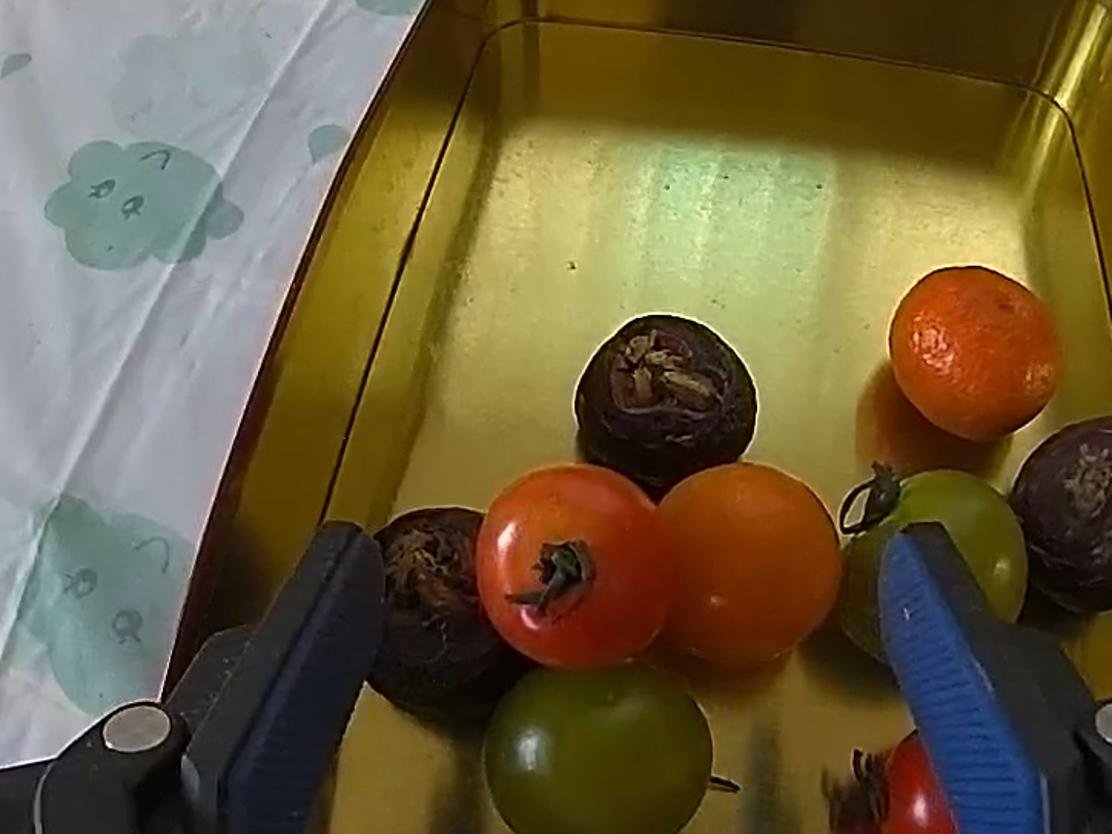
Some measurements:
If someone dragged the red tomato at pixel [573, 550] to the gold tin tray at pixel [744, 120], would that drag bring the object closer to the camera or farther from it?
Farther.
Is the red tomato at pixel [573, 550] narrow enough to fit in the gripper, which opens to 0.016 m? Write 1 for yes and 0 for no.
0
With respect to the green tomato at pixel [599, 765], does the dark brown round fruit at pixel [1102, 495] appear down or up in the frame?
Up.
Judging by depth from the camera, is the dark brown round fruit at pixel [1102, 495] farther or closer than the gold tin tray at pixel [744, 120]?
Closer.
In this image, would the dark brown round fruit at pixel [1102, 495] be right or left of the red tomato at pixel [573, 550]?
Right.
Given that the gold tin tray at pixel [744, 120] won't move, must the dark brown round fruit at pixel [1102, 495] go left or right to reach it?
Left.
To place the green tomato at pixel [599, 765] at the dark brown round fruit at pixel [1102, 495], which direction across the image would it travel, left or right?
Right.
